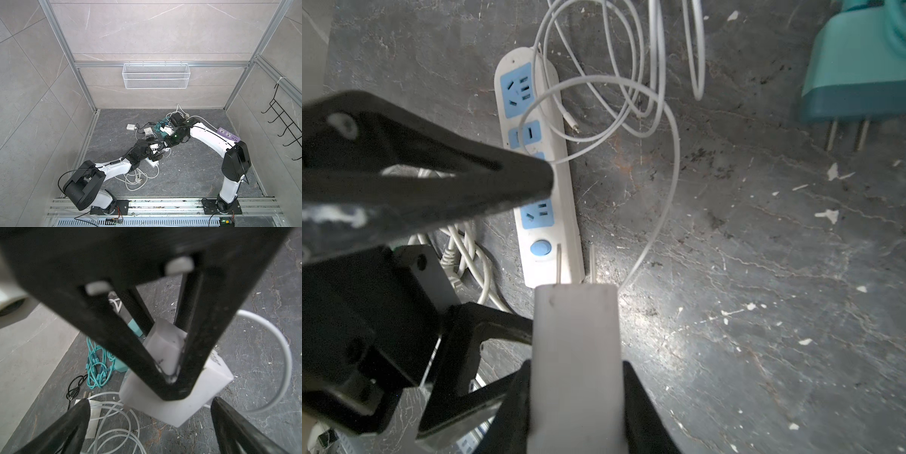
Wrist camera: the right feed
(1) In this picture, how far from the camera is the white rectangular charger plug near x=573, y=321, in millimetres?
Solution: About 77 mm.
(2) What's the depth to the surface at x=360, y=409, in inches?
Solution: About 3.9 in.
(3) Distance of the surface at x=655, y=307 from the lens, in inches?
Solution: About 8.6 in.
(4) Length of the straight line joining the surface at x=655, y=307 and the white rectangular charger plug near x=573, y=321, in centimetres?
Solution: About 15.6 cm.
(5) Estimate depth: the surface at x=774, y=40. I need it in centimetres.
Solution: About 16.9 cm.
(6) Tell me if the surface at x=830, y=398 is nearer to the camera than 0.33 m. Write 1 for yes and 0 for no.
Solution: 1
